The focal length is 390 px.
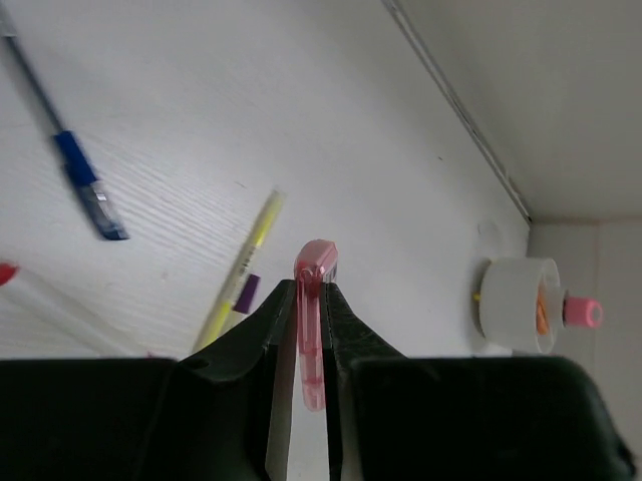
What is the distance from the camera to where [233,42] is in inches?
11.34

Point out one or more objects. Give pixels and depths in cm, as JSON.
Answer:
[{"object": "white divided cup", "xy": [508, 312], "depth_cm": 57.6}, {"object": "pink pen", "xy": [314, 264], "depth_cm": 15.9}]

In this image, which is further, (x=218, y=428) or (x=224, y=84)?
(x=224, y=84)

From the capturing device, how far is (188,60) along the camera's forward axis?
262 millimetres

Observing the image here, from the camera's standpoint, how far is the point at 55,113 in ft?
0.672

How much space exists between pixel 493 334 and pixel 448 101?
358 mm

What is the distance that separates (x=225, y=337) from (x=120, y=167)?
7.28 inches

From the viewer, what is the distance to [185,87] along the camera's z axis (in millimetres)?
261

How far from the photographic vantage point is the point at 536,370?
3.3cm

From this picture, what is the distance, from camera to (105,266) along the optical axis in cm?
22.8

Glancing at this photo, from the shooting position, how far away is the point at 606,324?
75.3 cm

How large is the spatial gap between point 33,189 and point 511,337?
604 mm

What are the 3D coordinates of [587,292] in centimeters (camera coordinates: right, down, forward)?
(53.8, 9.4, 79.4)

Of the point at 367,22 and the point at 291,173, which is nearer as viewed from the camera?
the point at 291,173

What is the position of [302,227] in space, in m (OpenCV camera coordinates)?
(-0.019, -0.016, 0.344)

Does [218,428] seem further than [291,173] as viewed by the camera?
No

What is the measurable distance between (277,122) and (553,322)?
19.79 inches

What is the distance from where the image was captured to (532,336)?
1.839 ft
